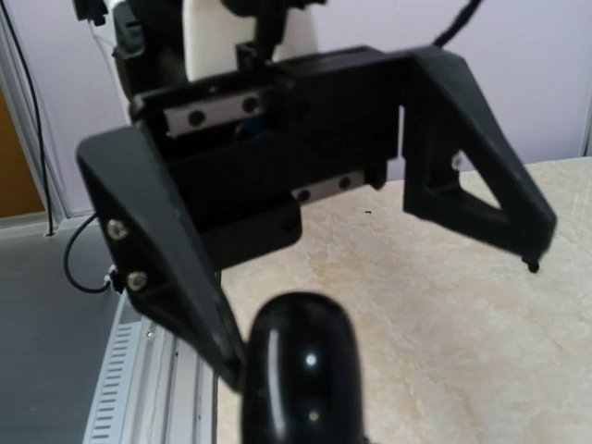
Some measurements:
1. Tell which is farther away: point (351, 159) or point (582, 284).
point (582, 284)
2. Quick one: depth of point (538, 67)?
0.765 meters
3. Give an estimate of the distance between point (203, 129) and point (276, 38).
0.040 meters
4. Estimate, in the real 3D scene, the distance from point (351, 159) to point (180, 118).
0.070 meters
